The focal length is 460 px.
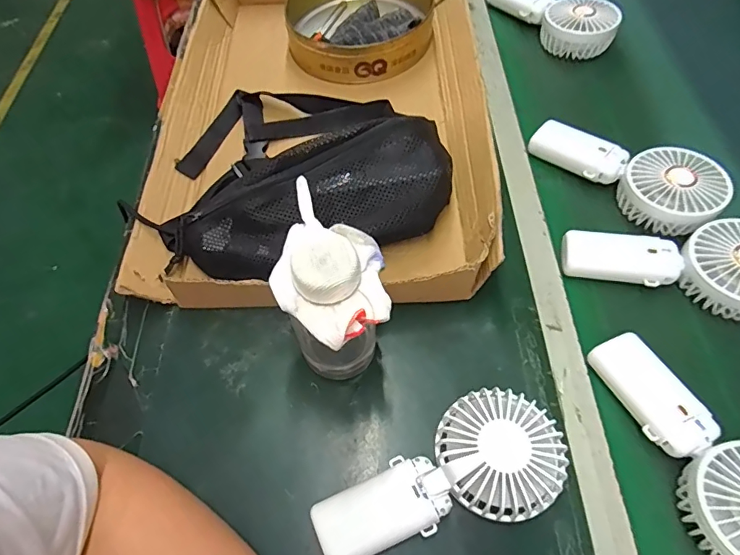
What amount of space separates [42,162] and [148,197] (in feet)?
4.15

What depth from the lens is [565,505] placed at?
0.35 m

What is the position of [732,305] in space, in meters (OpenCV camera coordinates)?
(0.300, 0.023, 0.417)

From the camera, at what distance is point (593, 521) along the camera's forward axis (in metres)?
0.35

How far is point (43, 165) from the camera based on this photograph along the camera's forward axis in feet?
4.56

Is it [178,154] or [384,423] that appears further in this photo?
[178,154]

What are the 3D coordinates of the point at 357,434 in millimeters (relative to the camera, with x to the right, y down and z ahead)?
(-11, 126, 374)

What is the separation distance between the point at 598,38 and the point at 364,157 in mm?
371

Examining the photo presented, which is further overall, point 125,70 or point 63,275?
point 125,70

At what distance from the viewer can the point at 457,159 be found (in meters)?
0.51

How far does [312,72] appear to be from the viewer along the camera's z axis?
1.932ft

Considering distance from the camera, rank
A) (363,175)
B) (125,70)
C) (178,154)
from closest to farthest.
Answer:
(363,175)
(178,154)
(125,70)

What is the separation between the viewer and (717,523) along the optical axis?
32.4 centimetres

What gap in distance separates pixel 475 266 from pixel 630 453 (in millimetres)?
187

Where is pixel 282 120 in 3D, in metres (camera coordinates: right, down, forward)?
(-0.106, -0.187, 0.547)

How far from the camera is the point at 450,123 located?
0.54 meters

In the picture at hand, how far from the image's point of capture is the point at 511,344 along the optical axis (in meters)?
0.41

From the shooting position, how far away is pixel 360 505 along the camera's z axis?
32.5 cm

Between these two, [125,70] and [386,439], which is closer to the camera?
[386,439]

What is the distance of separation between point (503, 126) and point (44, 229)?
1.35 meters

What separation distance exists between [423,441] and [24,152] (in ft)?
5.45

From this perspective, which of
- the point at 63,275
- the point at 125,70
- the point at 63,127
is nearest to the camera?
the point at 63,275

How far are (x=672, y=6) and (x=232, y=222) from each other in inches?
29.58
